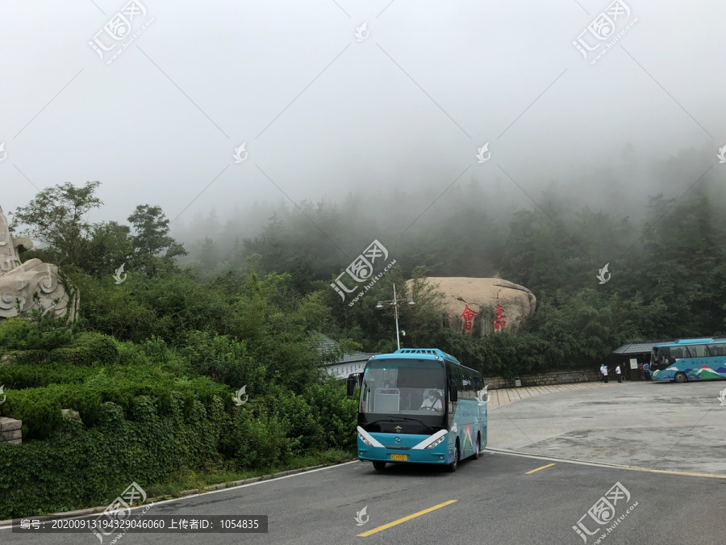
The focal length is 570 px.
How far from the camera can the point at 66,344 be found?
13562mm

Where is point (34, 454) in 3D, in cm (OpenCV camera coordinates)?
(-494, 274, 861)

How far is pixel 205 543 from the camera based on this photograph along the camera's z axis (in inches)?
254

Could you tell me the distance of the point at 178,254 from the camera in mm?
39375

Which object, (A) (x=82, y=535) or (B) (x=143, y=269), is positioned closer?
(A) (x=82, y=535)

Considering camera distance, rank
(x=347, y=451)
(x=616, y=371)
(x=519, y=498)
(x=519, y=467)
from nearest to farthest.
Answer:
(x=519, y=498), (x=519, y=467), (x=347, y=451), (x=616, y=371)

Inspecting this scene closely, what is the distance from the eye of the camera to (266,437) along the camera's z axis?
13391mm

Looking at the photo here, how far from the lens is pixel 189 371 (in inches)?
605

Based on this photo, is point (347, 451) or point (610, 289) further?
point (610, 289)

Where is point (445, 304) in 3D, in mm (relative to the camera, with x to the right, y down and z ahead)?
(6116, 2387, 42344)

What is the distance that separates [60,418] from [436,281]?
37.6m

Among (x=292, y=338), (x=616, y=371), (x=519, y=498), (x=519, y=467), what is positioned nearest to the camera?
(x=519, y=498)

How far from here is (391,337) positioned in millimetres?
42812

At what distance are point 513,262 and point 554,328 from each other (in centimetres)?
2182

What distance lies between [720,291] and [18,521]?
197ft

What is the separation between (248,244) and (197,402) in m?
55.7

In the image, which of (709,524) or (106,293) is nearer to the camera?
(709,524)

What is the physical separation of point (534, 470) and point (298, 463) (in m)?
5.67

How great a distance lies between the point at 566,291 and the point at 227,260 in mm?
41446

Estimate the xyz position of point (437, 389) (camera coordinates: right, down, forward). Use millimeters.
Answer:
(1635, 2564, 12547)

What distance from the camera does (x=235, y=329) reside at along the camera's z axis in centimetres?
1881

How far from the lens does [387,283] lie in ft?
147

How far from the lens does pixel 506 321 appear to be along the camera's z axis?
4381 centimetres
